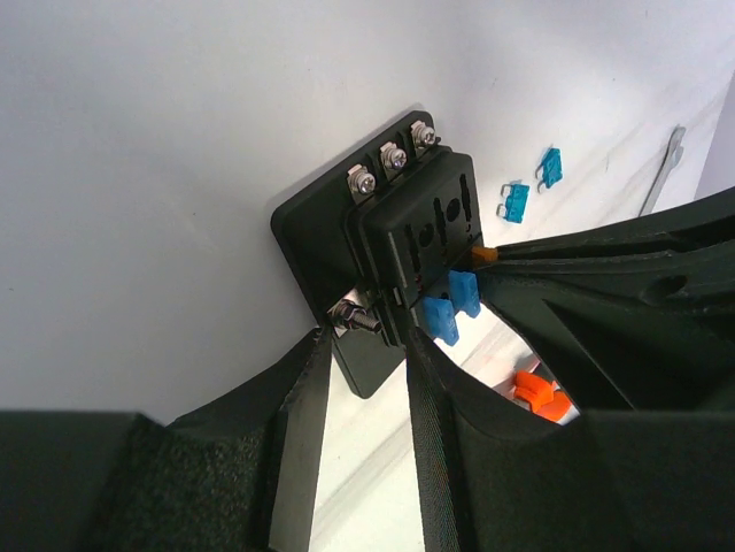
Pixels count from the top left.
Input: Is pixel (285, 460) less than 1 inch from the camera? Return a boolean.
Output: false
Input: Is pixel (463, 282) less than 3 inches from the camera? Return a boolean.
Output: false
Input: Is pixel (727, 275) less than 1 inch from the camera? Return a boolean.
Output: false
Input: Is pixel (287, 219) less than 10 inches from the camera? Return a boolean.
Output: true
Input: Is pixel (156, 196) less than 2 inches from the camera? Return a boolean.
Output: false
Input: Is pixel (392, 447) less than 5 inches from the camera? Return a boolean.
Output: false
